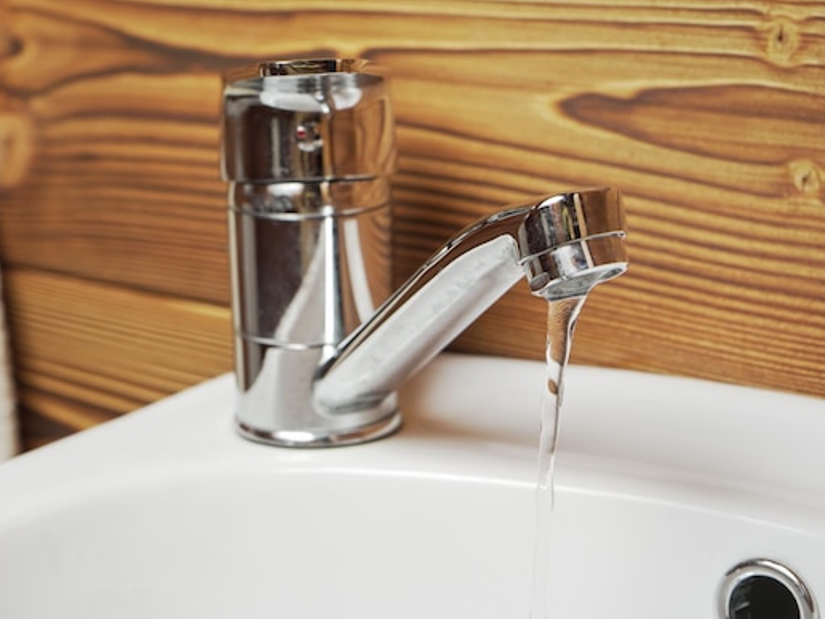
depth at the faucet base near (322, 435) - 527 millimeters
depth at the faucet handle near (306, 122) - 501 millimeters
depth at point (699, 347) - 539 millimeters
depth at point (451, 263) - 472 millimeters
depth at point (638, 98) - 534 millimeters
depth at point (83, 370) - 701 millimeters
